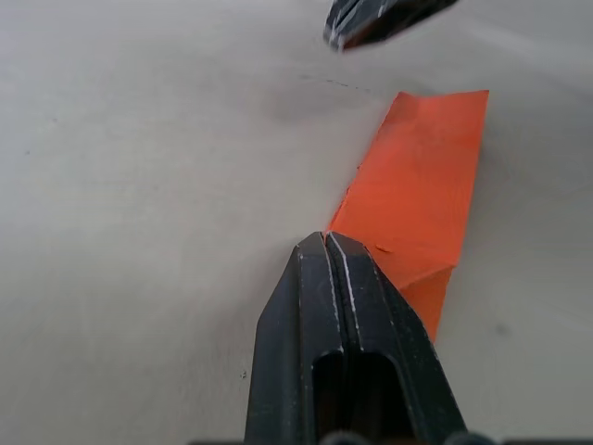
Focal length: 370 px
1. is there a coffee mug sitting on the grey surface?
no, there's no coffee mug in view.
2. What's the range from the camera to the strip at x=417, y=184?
approximately 117 millimetres
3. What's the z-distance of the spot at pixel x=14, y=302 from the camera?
approximately 89 millimetres
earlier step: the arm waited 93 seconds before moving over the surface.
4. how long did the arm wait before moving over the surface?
it waited 93 seconds.
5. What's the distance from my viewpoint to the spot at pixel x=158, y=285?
approximately 94 millimetres
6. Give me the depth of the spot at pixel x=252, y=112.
approximately 140 millimetres
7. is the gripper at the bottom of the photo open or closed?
the gripper is closed, with its black fingers together.
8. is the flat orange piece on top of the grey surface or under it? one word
on
